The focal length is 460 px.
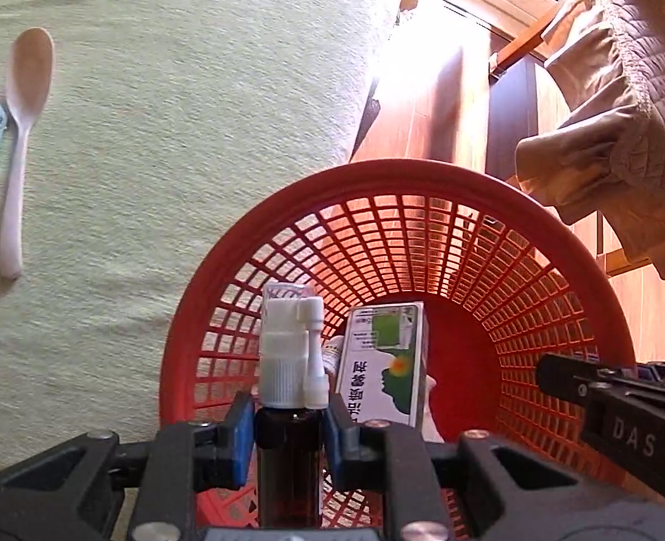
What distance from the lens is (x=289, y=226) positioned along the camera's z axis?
8.50 inches

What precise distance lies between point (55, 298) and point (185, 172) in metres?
0.105

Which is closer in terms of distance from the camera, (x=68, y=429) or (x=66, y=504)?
(x=66, y=504)

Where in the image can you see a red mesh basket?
(402, 190)

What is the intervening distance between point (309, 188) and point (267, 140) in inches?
3.53

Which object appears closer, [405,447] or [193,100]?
[405,447]

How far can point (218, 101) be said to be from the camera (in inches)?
10.87

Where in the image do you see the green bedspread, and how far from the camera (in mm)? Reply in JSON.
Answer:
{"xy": [156, 85], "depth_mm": 266}

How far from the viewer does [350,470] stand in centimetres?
9.8

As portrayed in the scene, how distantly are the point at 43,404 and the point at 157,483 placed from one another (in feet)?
0.619

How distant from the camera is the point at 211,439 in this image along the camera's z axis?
0.101 meters

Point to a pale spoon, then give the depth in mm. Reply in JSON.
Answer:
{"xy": [24, 147], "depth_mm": 227}

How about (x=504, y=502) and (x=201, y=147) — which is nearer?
(x=504, y=502)

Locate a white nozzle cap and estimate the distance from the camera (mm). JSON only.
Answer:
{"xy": [288, 350], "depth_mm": 129}

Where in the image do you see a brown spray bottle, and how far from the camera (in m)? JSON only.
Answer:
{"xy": [288, 467], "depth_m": 0.124}

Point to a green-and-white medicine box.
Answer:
[387,359]

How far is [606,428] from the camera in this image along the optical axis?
0.138 metres

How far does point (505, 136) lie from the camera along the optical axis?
96.7 cm

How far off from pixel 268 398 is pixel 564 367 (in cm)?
13.9

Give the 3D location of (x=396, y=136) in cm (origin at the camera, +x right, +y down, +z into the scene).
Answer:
(12.9, -26.9, 89.2)

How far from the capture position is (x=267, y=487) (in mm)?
124

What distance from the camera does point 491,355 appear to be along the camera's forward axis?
28.9 cm

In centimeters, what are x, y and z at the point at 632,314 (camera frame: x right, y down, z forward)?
(87.4, 10.7, 112.8)
